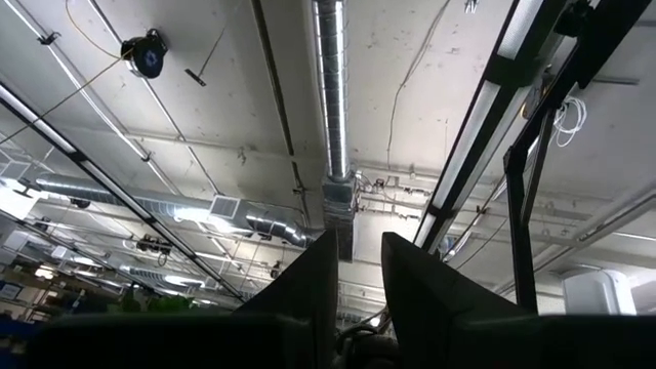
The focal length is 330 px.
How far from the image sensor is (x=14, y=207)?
3.726m

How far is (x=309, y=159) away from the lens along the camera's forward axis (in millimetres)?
2554

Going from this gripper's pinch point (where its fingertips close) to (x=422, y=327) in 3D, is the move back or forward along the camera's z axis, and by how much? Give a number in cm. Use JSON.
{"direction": "back", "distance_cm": 4.0}

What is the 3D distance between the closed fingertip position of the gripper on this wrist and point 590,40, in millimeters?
676

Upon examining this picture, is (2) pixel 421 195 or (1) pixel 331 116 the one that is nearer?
(1) pixel 331 116

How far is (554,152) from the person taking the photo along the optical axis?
2.092 metres

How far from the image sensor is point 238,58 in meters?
1.819

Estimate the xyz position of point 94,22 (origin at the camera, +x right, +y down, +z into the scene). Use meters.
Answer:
(-1.259, -0.882, 1.751)

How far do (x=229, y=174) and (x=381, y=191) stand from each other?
53.36 inches

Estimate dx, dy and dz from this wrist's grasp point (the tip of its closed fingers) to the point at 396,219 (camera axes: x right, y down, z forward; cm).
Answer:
(60.2, 28.5, 299.8)

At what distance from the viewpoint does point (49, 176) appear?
3.504m

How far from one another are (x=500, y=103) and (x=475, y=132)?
0.642ft

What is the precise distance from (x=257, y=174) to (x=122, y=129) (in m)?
1.118

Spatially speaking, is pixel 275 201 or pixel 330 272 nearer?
pixel 330 272

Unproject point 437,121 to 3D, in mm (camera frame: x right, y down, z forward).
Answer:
(645, -399, 2007)

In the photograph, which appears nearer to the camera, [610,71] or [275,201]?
[610,71]

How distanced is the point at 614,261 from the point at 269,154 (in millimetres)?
3174

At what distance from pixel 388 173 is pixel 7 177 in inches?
156.00

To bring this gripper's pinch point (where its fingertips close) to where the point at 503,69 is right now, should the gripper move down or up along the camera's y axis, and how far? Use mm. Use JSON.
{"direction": "up", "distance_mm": 412}

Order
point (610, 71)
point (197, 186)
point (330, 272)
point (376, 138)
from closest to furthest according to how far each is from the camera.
point (330, 272) < point (610, 71) < point (376, 138) < point (197, 186)

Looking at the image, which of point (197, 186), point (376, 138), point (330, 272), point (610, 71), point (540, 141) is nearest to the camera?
point (330, 272)

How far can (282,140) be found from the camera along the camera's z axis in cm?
241.7

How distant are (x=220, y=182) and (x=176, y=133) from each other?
70.6cm

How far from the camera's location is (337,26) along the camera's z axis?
136.4 cm

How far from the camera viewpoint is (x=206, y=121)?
2359 millimetres

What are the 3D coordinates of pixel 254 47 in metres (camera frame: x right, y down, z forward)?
(-0.400, -0.735, 1.740)

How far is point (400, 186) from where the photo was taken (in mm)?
2644
